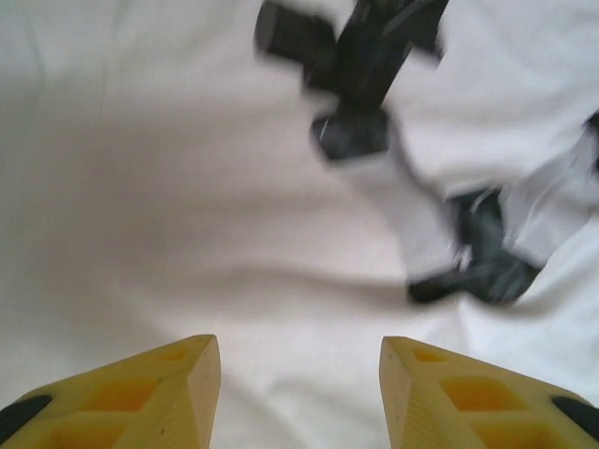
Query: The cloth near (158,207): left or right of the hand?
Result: left
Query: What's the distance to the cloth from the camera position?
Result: 6.3 in
